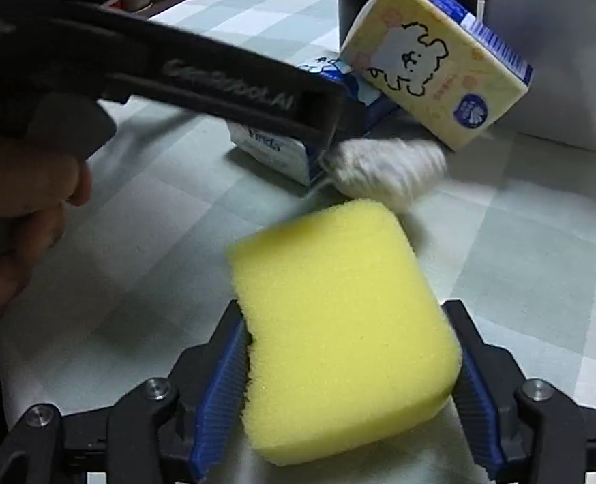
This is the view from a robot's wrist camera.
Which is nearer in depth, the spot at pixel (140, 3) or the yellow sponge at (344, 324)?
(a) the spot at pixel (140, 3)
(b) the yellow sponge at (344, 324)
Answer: (b) the yellow sponge at (344, 324)
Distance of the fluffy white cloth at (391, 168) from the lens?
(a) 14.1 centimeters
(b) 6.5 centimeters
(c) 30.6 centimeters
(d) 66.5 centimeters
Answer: (a) 14.1 centimeters
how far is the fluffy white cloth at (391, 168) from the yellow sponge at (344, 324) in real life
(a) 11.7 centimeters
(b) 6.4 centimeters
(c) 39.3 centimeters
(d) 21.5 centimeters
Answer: (b) 6.4 centimeters
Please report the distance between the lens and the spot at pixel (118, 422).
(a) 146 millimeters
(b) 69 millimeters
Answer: (b) 69 millimeters
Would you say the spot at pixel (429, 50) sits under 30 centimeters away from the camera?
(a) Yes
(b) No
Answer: (a) Yes
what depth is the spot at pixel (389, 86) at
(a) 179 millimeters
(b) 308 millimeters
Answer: (a) 179 millimeters
